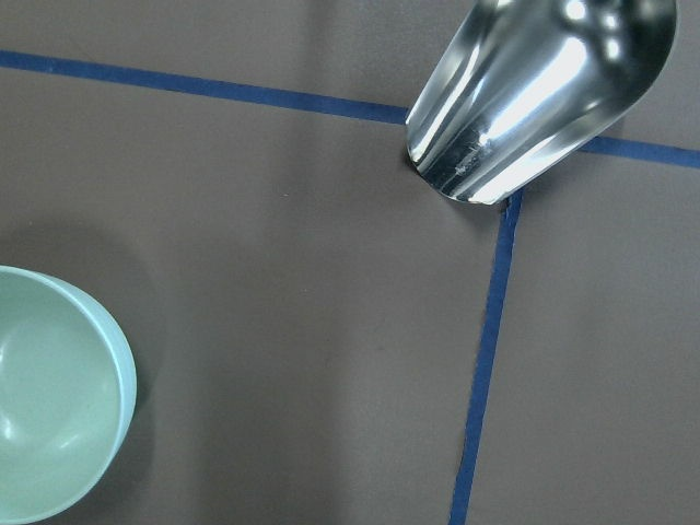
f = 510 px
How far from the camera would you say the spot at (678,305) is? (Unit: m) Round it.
0.30 metres

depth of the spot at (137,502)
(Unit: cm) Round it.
32 centimetres

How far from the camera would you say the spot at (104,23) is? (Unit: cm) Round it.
31 centimetres

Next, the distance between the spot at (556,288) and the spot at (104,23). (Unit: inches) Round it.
12 inches

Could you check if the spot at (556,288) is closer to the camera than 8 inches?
No

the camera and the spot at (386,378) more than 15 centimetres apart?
Yes

